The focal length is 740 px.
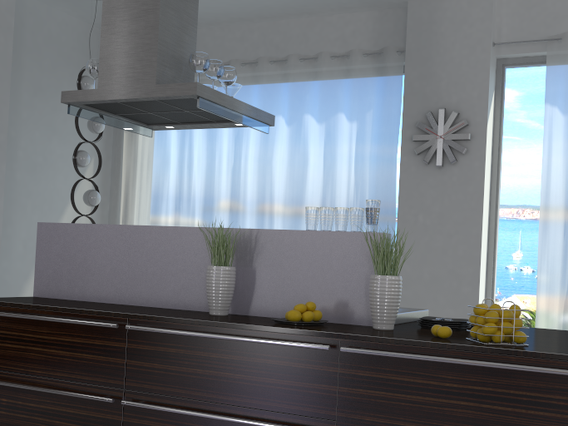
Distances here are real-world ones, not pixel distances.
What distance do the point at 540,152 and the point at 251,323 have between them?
3.85m

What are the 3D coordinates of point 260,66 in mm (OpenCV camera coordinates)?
(-222, -1422, 7265)

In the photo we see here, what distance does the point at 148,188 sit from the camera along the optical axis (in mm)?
7779

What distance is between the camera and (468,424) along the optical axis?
275 cm

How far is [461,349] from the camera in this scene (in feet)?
9.15

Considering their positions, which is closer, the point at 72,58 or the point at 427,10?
the point at 427,10

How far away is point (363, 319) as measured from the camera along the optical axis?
137 inches

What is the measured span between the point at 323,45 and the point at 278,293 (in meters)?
3.96

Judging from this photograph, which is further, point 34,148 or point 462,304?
point 34,148

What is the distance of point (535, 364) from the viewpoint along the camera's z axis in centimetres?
266

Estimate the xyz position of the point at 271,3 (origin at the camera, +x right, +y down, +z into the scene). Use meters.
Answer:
(-0.11, -1.92, 6.89)

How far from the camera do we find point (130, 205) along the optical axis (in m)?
7.91

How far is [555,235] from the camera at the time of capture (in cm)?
590

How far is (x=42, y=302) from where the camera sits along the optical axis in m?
4.00

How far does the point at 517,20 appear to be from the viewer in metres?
6.27

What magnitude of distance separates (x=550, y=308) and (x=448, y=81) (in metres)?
2.09

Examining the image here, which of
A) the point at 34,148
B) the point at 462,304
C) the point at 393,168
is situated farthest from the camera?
the point at 34,148

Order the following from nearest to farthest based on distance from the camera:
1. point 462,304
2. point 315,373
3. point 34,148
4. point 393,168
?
point 315,373
point 462,304
point 393,168
point 34,148

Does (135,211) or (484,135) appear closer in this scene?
(484,135)

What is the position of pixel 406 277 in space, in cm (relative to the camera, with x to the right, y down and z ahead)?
(107, 56, 637)

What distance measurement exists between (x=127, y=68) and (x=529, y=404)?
9.55 ft

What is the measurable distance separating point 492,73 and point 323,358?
13.3ft

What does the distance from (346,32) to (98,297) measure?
12.8ft
